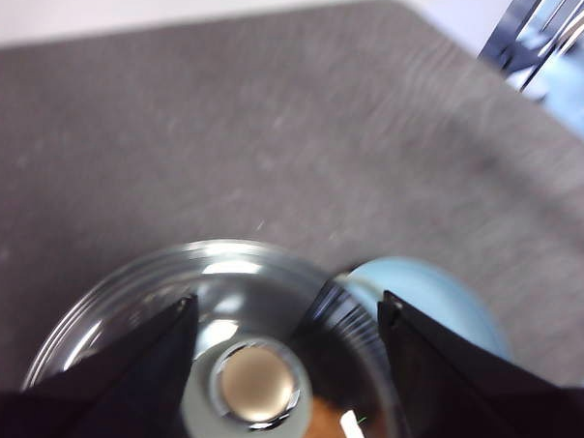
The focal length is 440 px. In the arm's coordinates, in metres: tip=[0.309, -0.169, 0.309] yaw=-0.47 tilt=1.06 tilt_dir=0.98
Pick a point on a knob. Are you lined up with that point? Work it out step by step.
Knob: pixel (254, 386)
Where the gripper would land if it went straight down: (244, 411)
Offset right in the picture ≈ 0.005 m
Offset up in the picture ≈ 0.013 m
Picture right, in the arm's axes = (cos(yaw), sin(yaw)) = (cos(-0.47), sin(-0.47)) = (0.892, -0.453)
Picture up, in the arm's axes = (-sin(yaw), cos(yaw)) = (0.453, 0.892)
Move = offset right × picture right + offset up × picture up = 0.005 × (0.892, -0.453) + 0.013 × (0.453, 0.892) = (0.010, 0.009) m
Goal = tip + move = (0.309, -0.169) + (0.010, 0.009) = (0.319, -0.160) m
Length of the move = √(0.010² + 0.009²) = 0.013 m
Lined up (within 0.02 m)? 0.013 < 0.02, so yes
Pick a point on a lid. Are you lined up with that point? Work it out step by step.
Lid: pixel (206, 286)
Where the gripper would land if it went straight down: (244, 411)
Offset right in the picture ≈ -0.027 m
Offset up in the picture ≈ 0.119 m
Picture right, in the arm's axes = (cos(yaw), sin(yaw)) = (cos(-0.47), sin(-0.47)) = (0.892, -0.453)
Picture up, in the arm's axes = (-sin(yaw), cos(yaw)) = (0.453, 0.892)
Move = offset right × picture right + offset up × picture up = -0.027 × (0.892, -0.453) + 0.119 × (0.453, 0.892) = (0.030, 0.118) m
Goal = tip + move = (0.309, -0.169) + (0.030, 0.118) = (0.339, -0.051) m
Length of the move = √(0.030² + 0.118²) = 0.122 m
Lined up (within 0.02 m)? 0.122 ≥ 0.02, so no
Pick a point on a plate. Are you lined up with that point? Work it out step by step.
Plate: pixel (427, 299)
Where the gripper would land if it went straight down: (244, 411)
Offset right in the picture ≈ 0.227 m
Offset up in the picture ≈ 0.191 m
Picture right, in the arm's axes = (cos(yaw), sin(yaw)) = (cos(-0.47), sin(-0.47)) = (0.892, -0.453)
Picture up, in the arm's axes = (-sin(yaw), cos(yaw)) = (0.453, 0.892)
Move = offset right × picture right + offset up × picture up = 0.227 × (0.892, -0.453) + 0.191 × (0.453, 0.892) = (0.289, 0.068) m
Goal = tip + move = (0.309, -0.169) + (0.289, 0.068) = (0.598, -0.101) m
Length of the move = √(0.289² + 0.068²) = 0.297 m
Lined up (within 0.02 m)? 0.297 ≥ 0.02, so no
